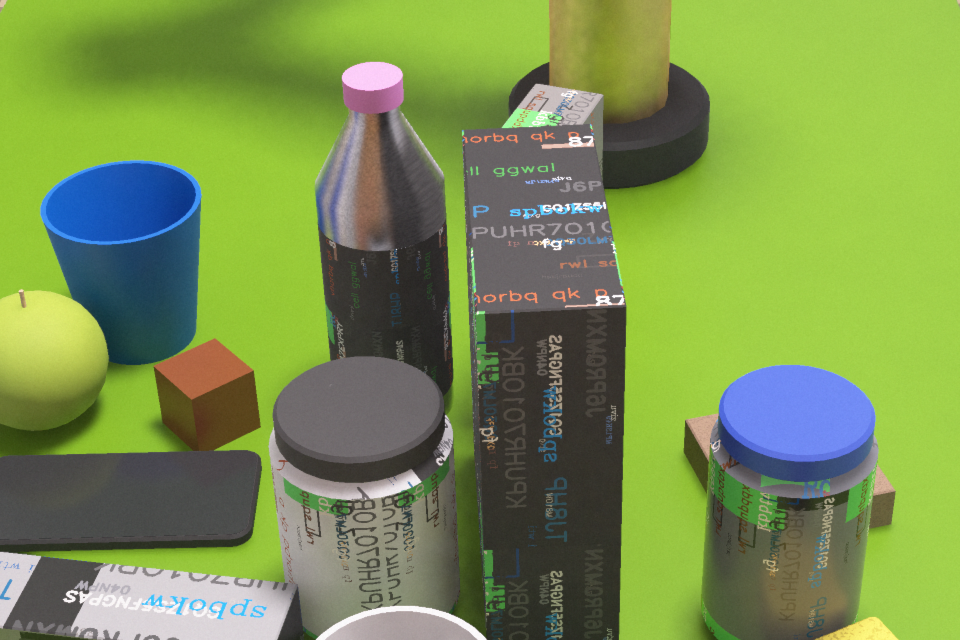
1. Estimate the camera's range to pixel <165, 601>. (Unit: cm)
approximately 84.7 centimeters
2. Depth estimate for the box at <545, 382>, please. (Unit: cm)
approximately 77.0 centimeters
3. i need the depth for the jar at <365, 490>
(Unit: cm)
approximately 80.8 centimeters
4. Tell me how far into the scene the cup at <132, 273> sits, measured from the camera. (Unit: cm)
approximately 101.5 centimeters
